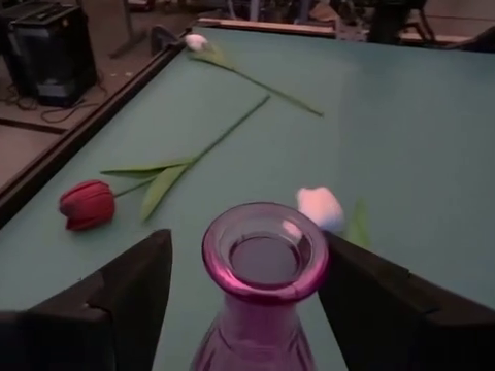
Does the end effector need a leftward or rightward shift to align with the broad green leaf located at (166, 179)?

left

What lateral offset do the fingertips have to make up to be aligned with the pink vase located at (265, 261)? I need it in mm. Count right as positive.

4

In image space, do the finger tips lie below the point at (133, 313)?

no

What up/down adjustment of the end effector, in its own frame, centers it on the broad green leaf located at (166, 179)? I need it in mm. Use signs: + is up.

-48

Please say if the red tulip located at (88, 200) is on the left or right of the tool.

left

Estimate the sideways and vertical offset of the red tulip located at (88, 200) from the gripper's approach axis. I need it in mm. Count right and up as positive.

[-115, -47]

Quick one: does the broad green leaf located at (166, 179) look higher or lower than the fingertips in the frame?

higher

